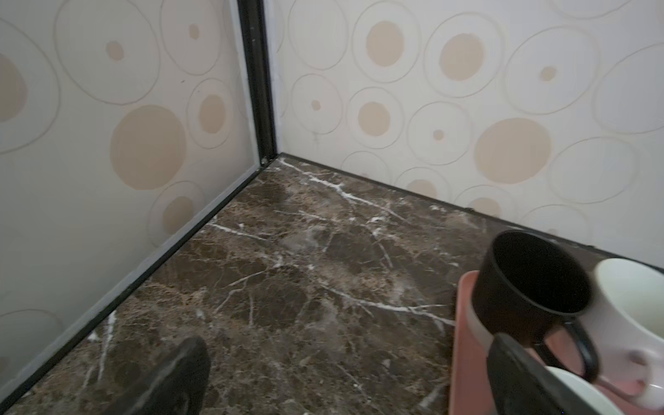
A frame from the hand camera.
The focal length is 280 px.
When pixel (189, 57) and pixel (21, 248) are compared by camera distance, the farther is pixel (189, 57).
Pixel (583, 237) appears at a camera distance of 17.4 in.
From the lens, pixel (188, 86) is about 15.6 in away.
